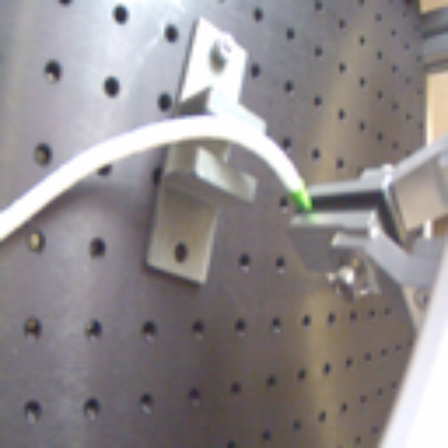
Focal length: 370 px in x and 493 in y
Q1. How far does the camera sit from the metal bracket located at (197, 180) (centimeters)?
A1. 13.9cm

